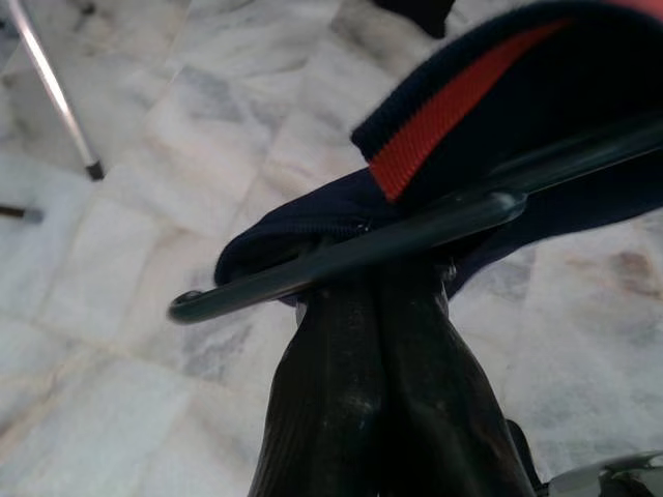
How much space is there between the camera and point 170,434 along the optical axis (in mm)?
662

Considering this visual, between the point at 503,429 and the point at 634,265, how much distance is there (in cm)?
101.1

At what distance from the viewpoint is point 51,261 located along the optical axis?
0.730 metres

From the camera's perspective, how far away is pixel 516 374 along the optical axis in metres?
0.751

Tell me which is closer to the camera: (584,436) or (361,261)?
(361,261)

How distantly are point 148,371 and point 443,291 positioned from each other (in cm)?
72.3

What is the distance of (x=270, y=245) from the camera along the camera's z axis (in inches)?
3.97

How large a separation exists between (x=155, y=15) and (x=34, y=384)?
781 mm

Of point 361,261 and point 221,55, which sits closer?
point 361,261

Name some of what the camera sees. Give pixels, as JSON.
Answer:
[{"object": "dark hanger", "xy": [414, 232]}]

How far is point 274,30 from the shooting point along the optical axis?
931 mm

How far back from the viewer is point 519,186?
0.070 meters

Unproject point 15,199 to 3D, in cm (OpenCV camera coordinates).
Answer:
(-59.0, -9.1, 76.5)

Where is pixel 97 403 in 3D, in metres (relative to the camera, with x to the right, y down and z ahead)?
(-0.380, 0.249, 0.665)

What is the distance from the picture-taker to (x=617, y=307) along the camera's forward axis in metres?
0.834

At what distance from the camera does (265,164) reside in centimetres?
83.2

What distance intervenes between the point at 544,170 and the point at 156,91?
0.938m

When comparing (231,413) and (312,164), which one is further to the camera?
(312,164)
